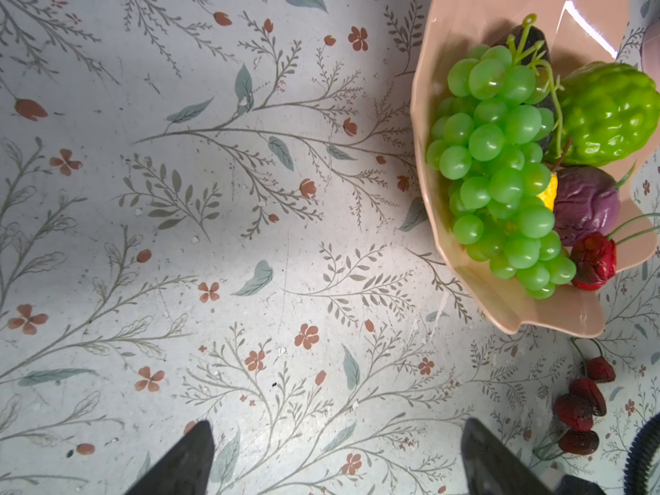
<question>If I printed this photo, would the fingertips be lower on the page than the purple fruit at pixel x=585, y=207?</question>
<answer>Yes</answer>
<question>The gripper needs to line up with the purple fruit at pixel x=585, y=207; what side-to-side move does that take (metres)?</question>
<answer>0.184 metres right</answer>
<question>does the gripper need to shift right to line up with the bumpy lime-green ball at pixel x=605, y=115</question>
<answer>Yes</answer>
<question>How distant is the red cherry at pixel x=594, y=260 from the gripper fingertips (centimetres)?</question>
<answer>~20.6 centimetres</answer>
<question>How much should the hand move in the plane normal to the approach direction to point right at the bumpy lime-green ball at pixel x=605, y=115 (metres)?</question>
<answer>0.185 metres right, 0.082 metres up</answer>
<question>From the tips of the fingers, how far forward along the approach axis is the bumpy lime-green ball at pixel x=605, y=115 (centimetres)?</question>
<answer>~16.0 centimetres</answer>
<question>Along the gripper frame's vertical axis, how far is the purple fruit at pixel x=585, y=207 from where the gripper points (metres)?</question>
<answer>0.026 metres up</answer>
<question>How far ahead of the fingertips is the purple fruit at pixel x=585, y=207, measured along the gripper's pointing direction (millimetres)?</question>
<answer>~148 millimetres</answer>
